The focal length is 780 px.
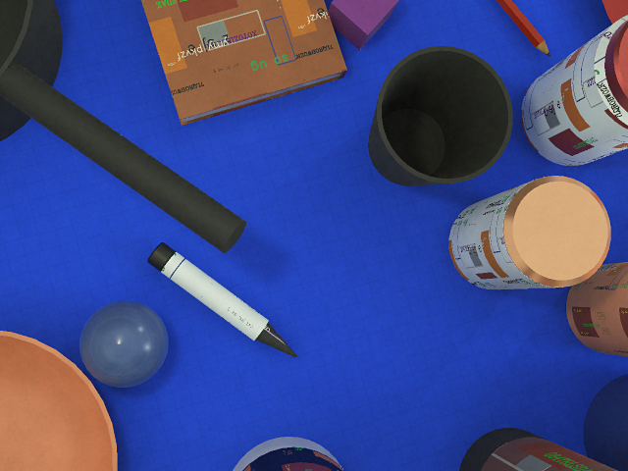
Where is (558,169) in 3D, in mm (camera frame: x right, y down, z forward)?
(184, -50, 588)

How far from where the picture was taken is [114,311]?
0.498 metres

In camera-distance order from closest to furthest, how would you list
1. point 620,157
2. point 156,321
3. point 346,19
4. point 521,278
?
point 521,278 < point 156,321 < point 346,19 < point 620,157

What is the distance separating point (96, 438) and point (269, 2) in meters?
0.320

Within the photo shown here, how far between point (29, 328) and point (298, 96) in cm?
24.9

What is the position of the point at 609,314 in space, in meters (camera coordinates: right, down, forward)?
(0.193, 0.051, 0.509)

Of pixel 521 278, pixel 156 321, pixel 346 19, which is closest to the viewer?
pixel 521 278

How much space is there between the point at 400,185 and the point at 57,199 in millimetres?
244

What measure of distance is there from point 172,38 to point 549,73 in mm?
264

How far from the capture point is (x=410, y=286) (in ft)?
1.864

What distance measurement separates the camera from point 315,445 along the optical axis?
0.535m

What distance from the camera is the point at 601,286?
530 mm

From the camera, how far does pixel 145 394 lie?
1.775 ft

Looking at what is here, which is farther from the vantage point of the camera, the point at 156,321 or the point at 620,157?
the point at 620,157

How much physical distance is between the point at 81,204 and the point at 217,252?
0.328 feet

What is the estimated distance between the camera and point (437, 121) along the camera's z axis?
57.4 centimetres

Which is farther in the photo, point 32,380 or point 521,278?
point 32,380

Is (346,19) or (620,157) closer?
(346,19)

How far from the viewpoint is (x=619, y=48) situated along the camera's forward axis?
0.448 m

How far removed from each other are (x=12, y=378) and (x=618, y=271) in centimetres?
41.2

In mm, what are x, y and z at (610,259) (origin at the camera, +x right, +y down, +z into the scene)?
(222, 18, 587)

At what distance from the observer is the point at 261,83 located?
54.7 centimetres

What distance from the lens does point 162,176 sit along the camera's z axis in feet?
1.444
